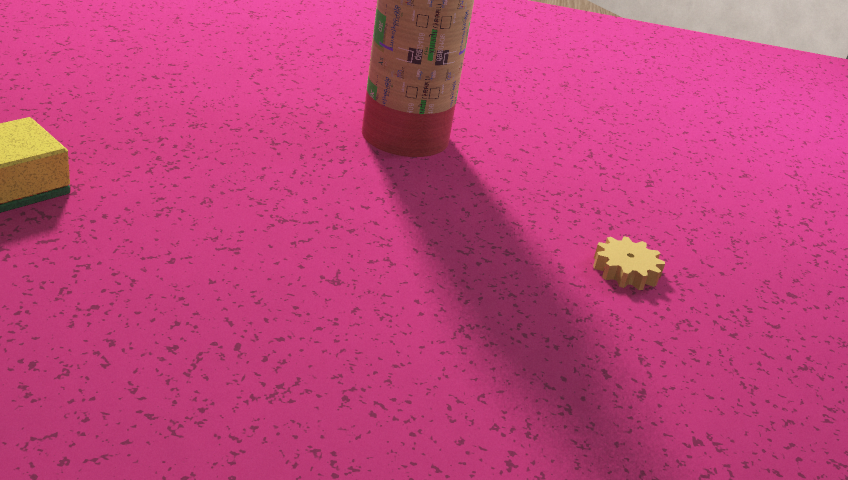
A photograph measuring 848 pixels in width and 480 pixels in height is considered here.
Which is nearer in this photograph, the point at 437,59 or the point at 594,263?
the point at 594,263

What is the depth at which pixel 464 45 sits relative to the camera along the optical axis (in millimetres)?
768

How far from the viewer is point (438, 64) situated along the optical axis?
0.754 metres

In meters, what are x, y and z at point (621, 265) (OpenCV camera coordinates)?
(0.140, 0.018, 0.680)

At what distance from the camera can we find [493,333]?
0.614 m

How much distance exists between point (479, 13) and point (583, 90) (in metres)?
0.207

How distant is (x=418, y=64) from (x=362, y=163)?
0.091 metres

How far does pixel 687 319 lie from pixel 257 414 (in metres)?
0.306

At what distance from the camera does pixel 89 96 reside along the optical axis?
31.65 inches

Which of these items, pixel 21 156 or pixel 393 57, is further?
pixel 393 57

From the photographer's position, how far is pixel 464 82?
94.0 centimetres

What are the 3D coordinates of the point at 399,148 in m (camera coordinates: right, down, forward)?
(-0.020, -0.076, 0.792)

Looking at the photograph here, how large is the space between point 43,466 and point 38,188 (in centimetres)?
24.7

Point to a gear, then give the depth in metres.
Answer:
(628, 263), 0.683 metres

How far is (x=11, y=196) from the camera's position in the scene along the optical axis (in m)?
0.646

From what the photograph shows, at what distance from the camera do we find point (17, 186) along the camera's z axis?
645 millimetres

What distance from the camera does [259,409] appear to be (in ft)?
1.732

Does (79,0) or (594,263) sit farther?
(79,0)
